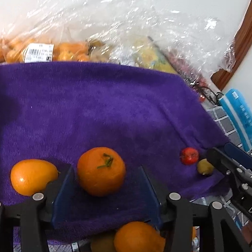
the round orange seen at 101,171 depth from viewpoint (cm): 11
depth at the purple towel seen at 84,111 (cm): 19
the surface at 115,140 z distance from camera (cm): 18
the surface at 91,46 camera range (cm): 25
